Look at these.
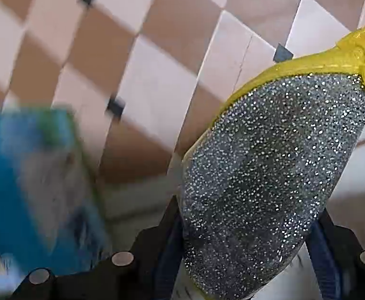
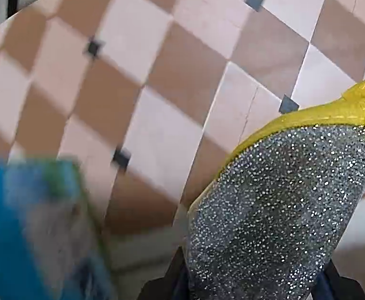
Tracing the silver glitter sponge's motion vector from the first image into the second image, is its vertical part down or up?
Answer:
down
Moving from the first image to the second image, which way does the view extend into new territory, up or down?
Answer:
up
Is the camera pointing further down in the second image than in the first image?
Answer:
no
